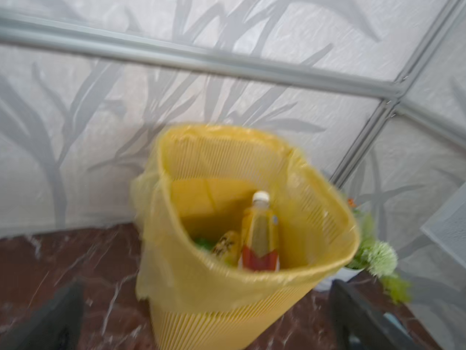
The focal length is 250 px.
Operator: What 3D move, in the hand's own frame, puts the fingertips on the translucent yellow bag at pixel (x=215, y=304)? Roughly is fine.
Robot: Right: 0 in; down: 6 in; forward: 4 in.
